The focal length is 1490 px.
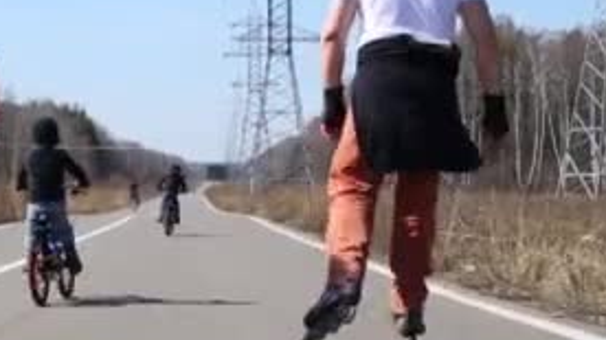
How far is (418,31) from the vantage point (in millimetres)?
7131

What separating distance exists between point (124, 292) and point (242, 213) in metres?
46.4

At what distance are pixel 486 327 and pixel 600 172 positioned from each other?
5174 cm

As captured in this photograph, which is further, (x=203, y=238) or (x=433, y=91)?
(x=203, y=238)

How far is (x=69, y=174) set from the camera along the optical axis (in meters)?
12.9

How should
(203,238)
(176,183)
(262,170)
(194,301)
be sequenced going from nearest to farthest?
(194,301)
(203,238)
(176,183)
(262,170)

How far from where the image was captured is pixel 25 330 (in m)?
9.17

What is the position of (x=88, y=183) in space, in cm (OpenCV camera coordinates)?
(-185, 11, 1281)

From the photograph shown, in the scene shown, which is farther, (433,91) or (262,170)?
(262,170)

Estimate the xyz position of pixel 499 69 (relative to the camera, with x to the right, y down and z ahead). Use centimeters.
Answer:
(96, -49, 744)

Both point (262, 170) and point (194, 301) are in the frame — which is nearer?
point (194, 301)

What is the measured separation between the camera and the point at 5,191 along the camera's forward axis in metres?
47.7

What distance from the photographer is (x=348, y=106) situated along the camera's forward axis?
24.1 feet

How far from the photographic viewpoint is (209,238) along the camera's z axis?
27.7 meters

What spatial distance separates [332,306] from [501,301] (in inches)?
186

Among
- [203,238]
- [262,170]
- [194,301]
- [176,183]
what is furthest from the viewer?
[262,170]

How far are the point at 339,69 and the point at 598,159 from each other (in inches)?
2089

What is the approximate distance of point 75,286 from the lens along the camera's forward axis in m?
13.5

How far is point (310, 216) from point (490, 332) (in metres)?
26.1

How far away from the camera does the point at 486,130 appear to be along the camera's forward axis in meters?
7.39

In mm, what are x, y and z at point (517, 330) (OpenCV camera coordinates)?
(1283, 966, 9062)

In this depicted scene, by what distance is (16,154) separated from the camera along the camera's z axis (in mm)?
62647

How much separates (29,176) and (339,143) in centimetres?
602
